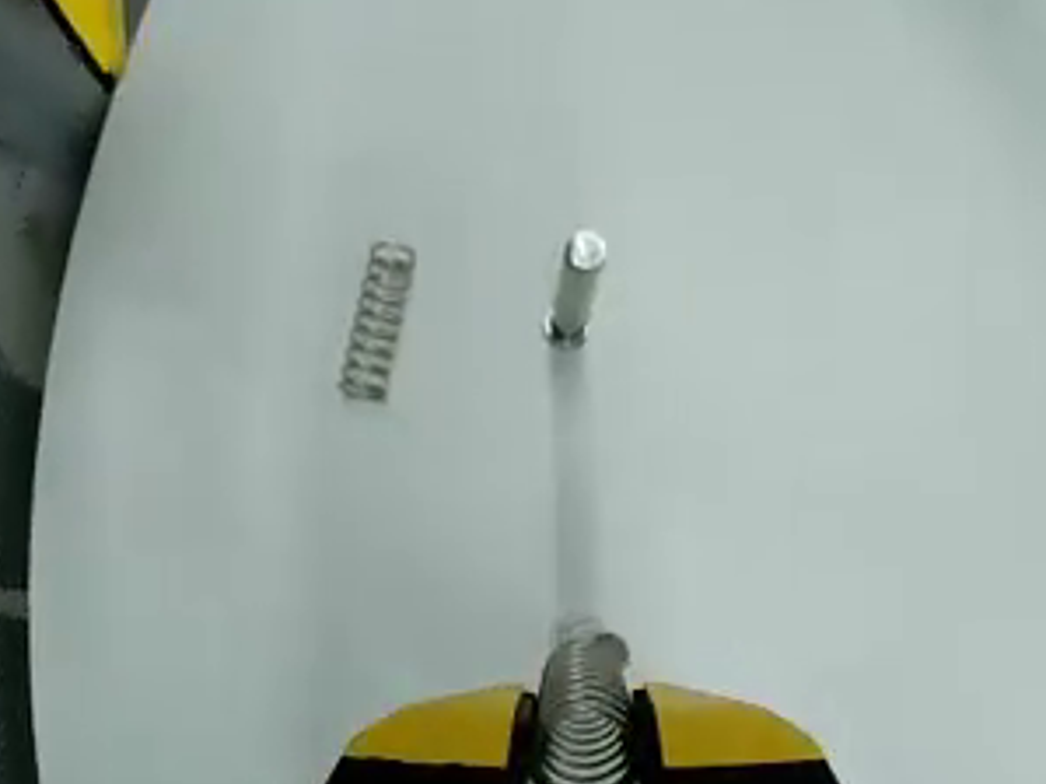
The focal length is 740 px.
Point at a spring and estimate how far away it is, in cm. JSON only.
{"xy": [369, 362], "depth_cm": 23.9}
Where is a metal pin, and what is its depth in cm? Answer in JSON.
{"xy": [585, 250], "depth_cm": 19.5}
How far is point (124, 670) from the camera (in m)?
0.198
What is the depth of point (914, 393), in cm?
25.4
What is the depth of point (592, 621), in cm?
21.7
